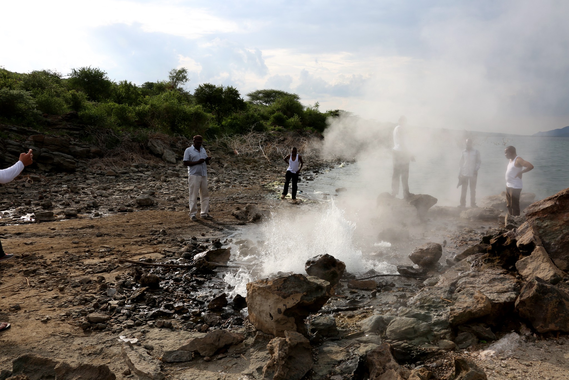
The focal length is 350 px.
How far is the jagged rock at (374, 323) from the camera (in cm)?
343.6
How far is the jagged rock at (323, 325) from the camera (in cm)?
339.3
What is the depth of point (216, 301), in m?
4.020
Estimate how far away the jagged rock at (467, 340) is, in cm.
295.7
